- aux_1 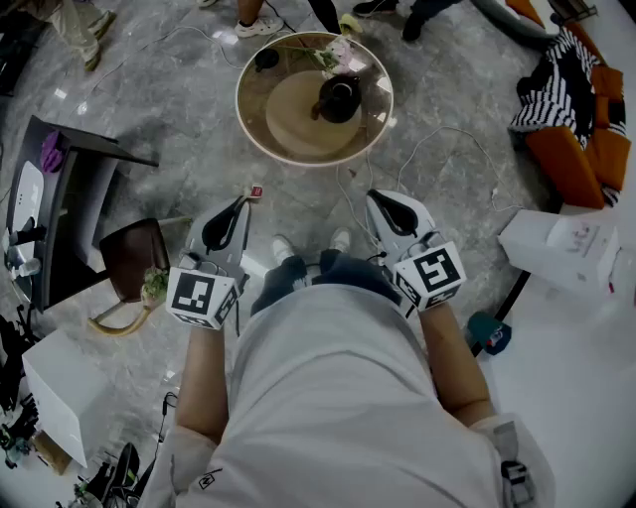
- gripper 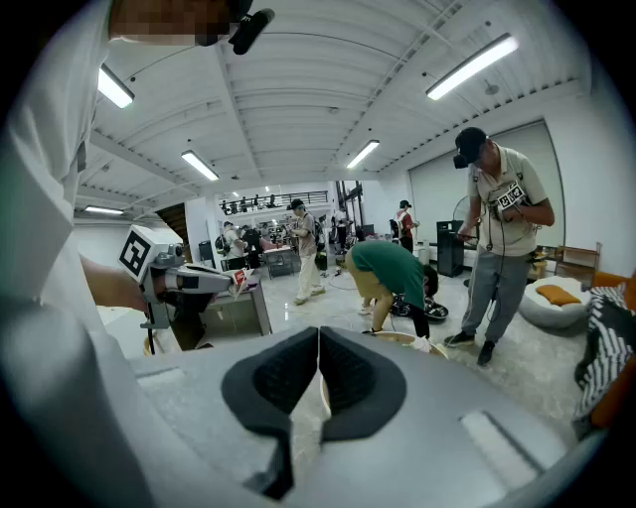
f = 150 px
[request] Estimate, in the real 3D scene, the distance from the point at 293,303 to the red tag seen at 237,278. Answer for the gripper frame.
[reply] 7.8 feet
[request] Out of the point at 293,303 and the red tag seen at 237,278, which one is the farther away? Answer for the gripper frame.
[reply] the point at 293,303
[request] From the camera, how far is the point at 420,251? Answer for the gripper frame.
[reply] 11.2 feet
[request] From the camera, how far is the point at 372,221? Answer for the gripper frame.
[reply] 17.8 feet
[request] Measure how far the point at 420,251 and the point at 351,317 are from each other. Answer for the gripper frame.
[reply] 9.3 feet
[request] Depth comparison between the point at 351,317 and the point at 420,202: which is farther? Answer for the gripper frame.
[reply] the point at 420,202
